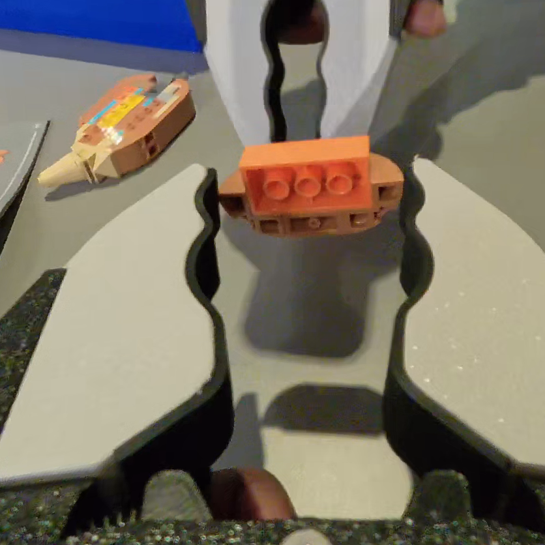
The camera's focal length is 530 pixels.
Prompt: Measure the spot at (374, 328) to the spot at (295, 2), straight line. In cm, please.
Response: 13.5

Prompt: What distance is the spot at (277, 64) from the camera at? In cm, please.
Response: 18.2

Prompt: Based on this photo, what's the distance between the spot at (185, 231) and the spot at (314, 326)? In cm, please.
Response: 11.6

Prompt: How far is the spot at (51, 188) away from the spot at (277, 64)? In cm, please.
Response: 15.6

